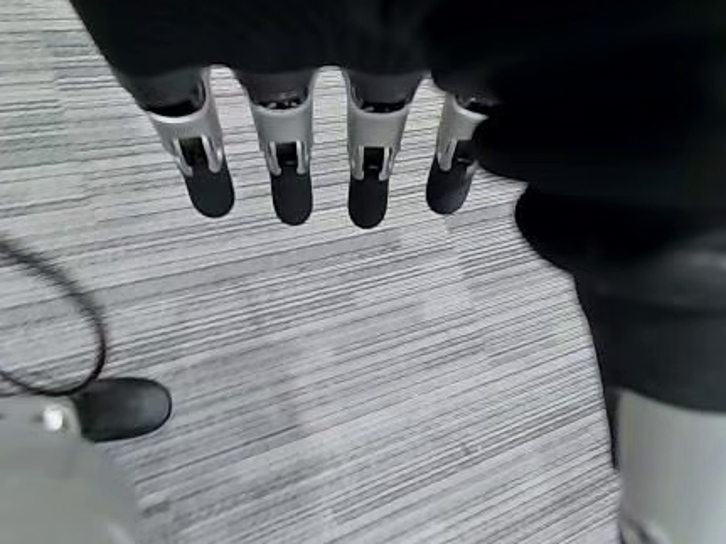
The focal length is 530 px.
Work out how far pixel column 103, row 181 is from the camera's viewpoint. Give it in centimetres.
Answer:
62.3cm or so.
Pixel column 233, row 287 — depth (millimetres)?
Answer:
640mm, roughly.
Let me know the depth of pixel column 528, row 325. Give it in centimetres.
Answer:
Pixel column 528, row 325 sits about 78.3cm away.
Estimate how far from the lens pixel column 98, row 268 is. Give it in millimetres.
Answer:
Pixel column 98, row 268 sits about 594mm away.
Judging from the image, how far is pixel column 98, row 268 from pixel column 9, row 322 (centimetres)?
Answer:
~10.6cm
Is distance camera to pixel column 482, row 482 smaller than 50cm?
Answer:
no
